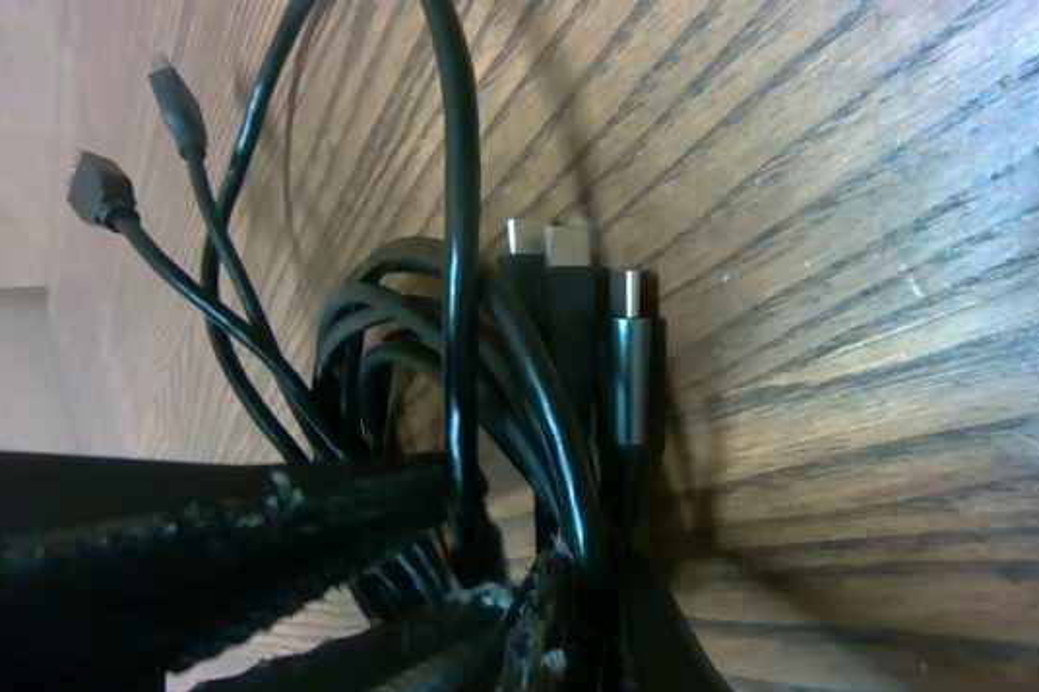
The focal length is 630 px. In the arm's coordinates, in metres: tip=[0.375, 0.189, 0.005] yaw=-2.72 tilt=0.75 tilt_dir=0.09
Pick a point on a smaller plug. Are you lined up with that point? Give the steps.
Smaller plug: pixel (103, 192)
Spot straight below the gripper: (611, 577)
Offset right in the picture: about -0.158 m
Offset up in the picture: about 0.059 m
Picture right, in the arm's axes = (cos(yaw), sin(yaw)) = (cos(-2.72), sin(-2.72)) = (-0.912, -0.409)
Picture up, in the arm's axes = (-sin(yaw), cos(yaw)) = (0.409, -0.912)
Move = offset right * picture right + offset up * picture up = -0.158 * (-0.912, -0.409) + 0.059 * (0.409, -0.912) = (0.168, 0.011) m
Target = tip + move = (0.375, 0.189) + (0.168, 0.011) = (0.543, 0.200) m
Length of the move = sqrt(0.168^2 + 0.011^2) = 0.168 m
Lined up (within 0.02 m)? 0.168 >= 0.02, so no
